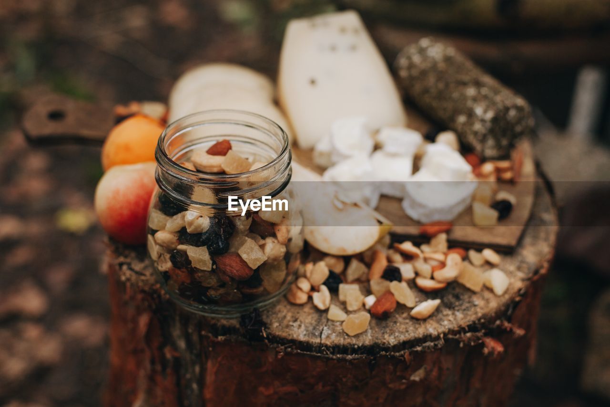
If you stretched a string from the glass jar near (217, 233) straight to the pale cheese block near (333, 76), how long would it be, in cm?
It comes to 24.5 centimeters.

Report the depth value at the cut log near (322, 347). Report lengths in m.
It's about 0.515 meters away.

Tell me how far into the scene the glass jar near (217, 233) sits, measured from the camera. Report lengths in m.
0.483 meters.

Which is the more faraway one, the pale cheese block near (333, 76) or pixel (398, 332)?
The pale cheese block near (333, 76) is further.

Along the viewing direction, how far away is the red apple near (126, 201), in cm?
55.8 centimeters, roughly.

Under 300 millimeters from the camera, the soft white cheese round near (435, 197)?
nope

